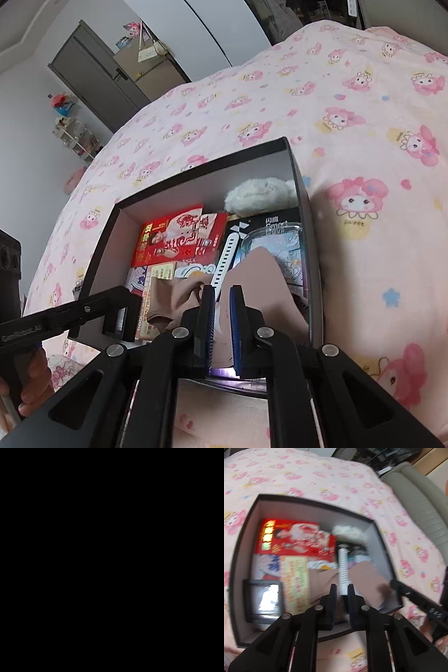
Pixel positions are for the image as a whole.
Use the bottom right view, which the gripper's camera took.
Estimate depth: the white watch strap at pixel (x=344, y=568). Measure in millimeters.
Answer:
around 214 mm
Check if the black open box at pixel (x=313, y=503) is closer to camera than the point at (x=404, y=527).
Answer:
yes
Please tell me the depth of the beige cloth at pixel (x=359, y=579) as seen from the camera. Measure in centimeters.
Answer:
around 20.9 cm
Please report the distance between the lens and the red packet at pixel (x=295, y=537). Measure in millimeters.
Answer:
around 205 mm
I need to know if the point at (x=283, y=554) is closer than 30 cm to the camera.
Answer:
yes
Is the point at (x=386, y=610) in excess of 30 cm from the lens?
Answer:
no
